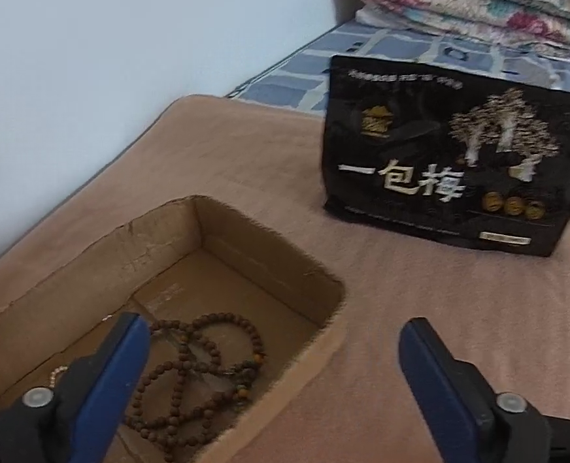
Looking at the spot at (300,106) and the spot at (10,379), the camera sits closer to the spot at (10,379).
In the comparison between the spot at (84,181) and the spot at (463,192), the closer to the camera is the spot at (463,192).
From where the picture was taken, the spot at (174,356) is about 28 cm away.
The spot at (174,356) and the spot at (10,379) sit about 14 cm from each other.
